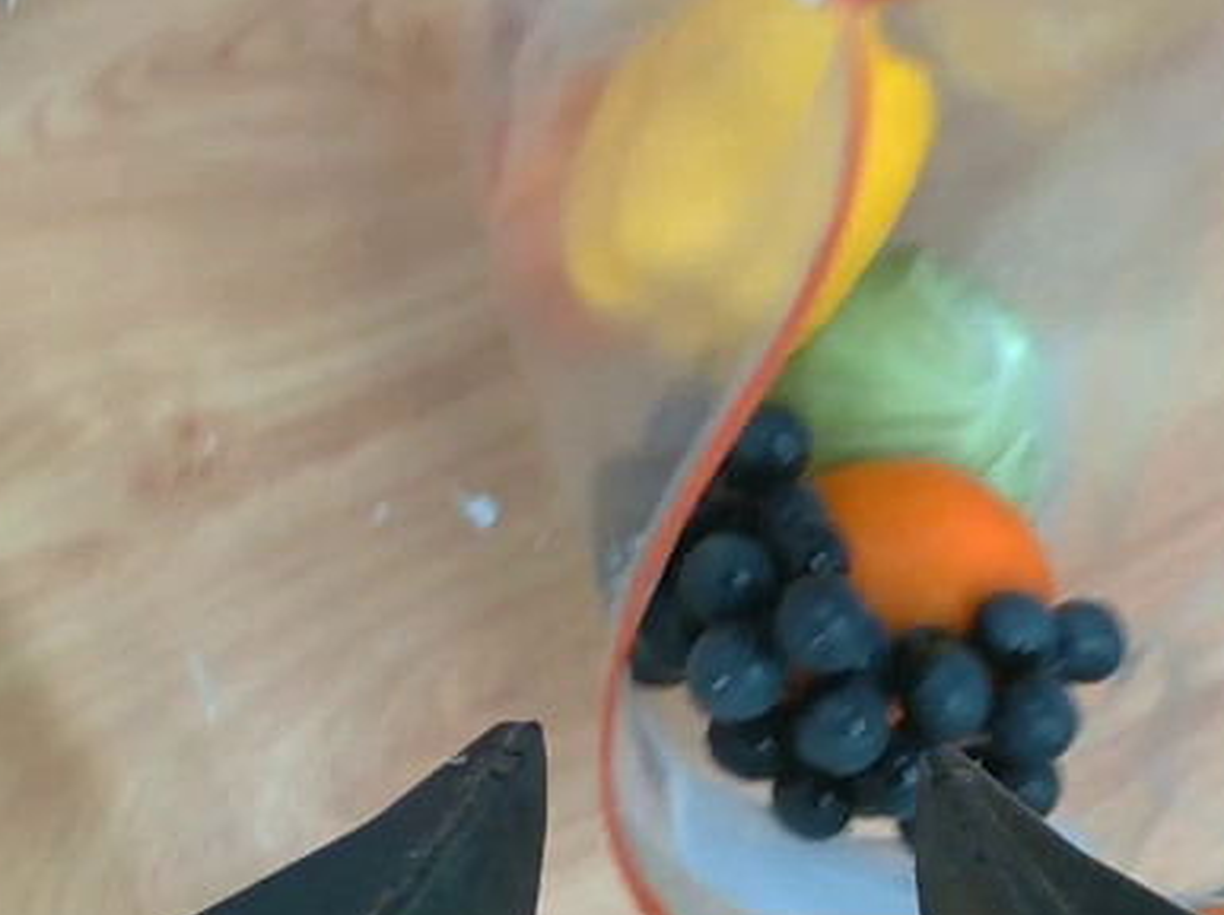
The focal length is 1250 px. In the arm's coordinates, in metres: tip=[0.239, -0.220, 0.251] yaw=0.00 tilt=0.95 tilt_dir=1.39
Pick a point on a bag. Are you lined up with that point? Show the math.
Bag: pixel (1111, 284)
Spot straight below the gripper: (550, 716)
Offset right in the picture ≈ 0.186 m
Offset up in the picture ≈ 0.150 m
Picture right, in the arm's axes = (cos(yaw), sin(yaw)) = (cos(0.00), sin(0.00)) = (1.000, 0.000)
Picture up, in the arm's axes = (-sin(yaw), cos(yaw)) = (0.000, 1.000)
Move = offset right * picture right + offset up * picture up = 0.186 * (1.000, 0.000) + 0.150 * (0.000, 1.000) = (0.186, 0.150) m
New position = tip + move = (0.239, -0.220) + (0.186, 0.150) = (0.425, -0.070) m
Length of the move = sqrt(0.186^2 + 0.150^2) = 0.239 m
Lined up (within 0.02 m)? 0.239 >= 0.02, so no
